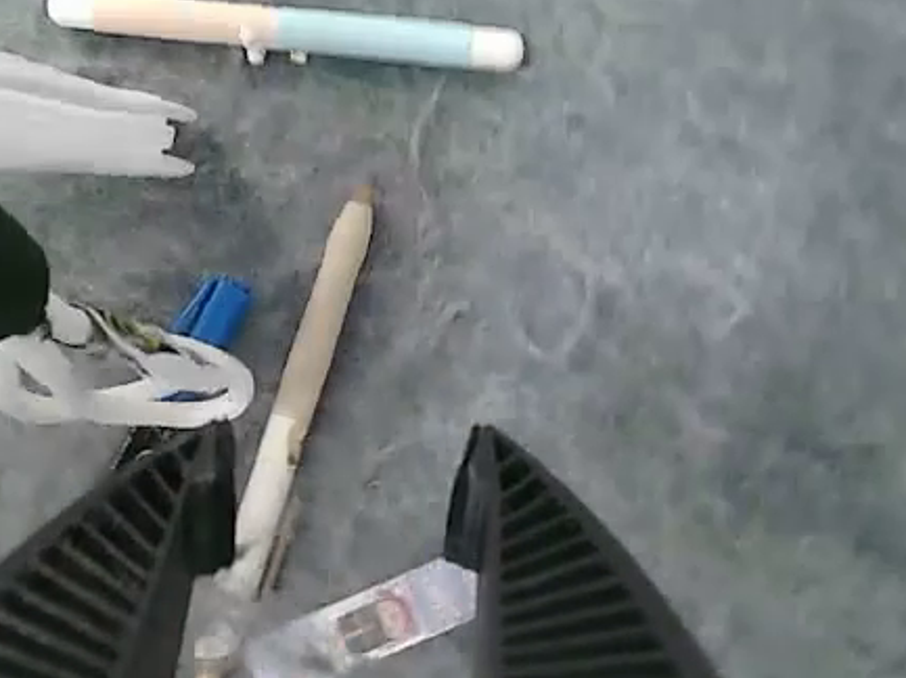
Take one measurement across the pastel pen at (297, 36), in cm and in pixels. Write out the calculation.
Actual size ~ 14.7 cm
Edge pixels: (47, 15), (525, 56)
Size in the image = sqrt((525 - 47)**2 + (56 - 15)**2) = 480 px
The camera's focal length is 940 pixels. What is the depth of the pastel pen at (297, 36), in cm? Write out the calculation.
Distance = focal length * actual size / size in the image = 940 * 14.7 / 480 = 28.8 cm
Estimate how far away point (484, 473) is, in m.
0.122
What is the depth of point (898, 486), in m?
0.229
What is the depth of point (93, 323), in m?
0.218
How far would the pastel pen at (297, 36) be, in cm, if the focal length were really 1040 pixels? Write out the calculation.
Distance = focal length * actual size / size in the image = 1040 * 14.7 / 480 = 31.9 cm
